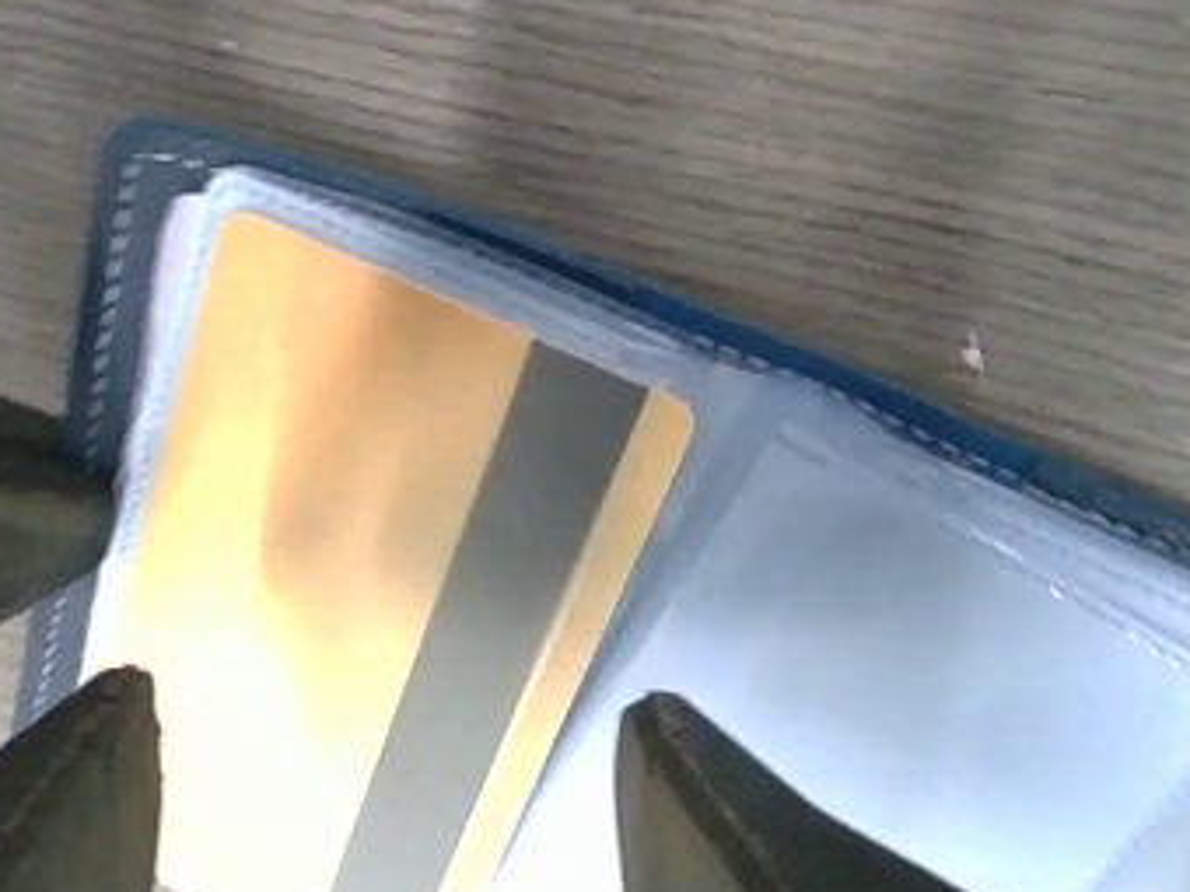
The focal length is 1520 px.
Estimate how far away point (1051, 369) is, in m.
0.149
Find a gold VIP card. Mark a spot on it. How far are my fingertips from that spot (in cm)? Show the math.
Where the fingertips would meet: at (383, 723), depth ≈ 14.9 cm
Gold VIP card: at (411, 484), depth ≈ 16.7 cm
Ahead = object depth - fingertip depth = 16.7 - 14.9 = 1.8 cm
Right of the fingertips ≈ 0.3 cm
Down from the fingertips ≈ -2.4 cm
Total distance = √(ahead² + right² + down²) = √(1.8² + 0.3² + (-2.4)²) = 3.0 cm
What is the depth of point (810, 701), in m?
0.160
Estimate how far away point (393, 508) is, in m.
0.169
